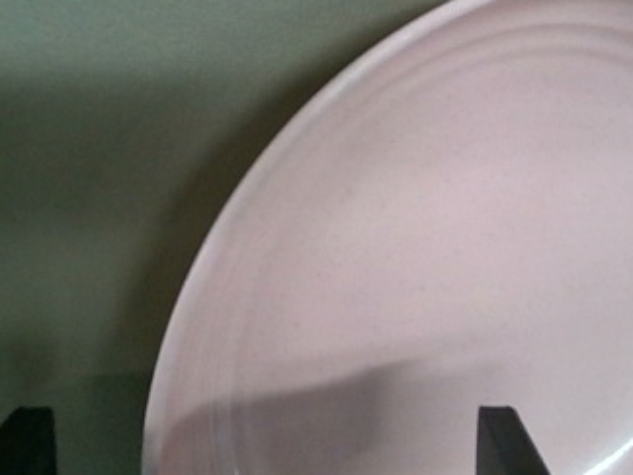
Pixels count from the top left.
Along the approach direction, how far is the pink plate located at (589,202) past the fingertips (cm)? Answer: Still 2.5 cm.
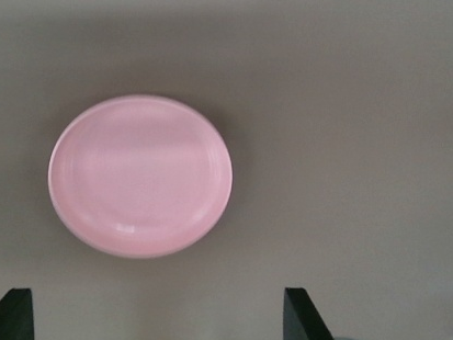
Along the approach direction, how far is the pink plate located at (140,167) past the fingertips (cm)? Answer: Still 31.6 cm.
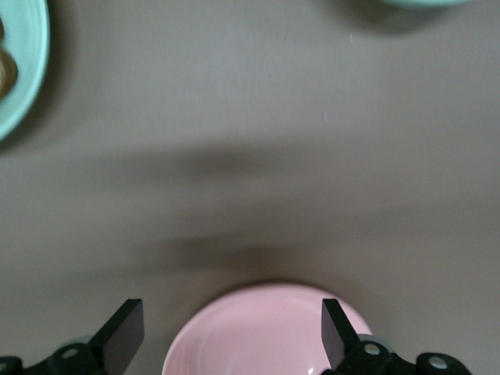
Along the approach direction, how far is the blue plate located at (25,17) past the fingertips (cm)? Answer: Still 5.3 cm.
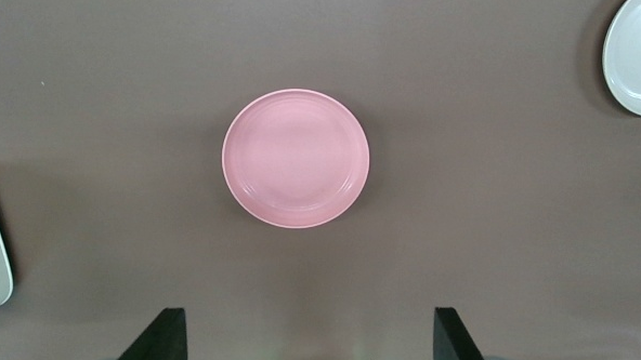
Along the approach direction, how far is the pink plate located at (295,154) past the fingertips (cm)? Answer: Still 42.6 cm.
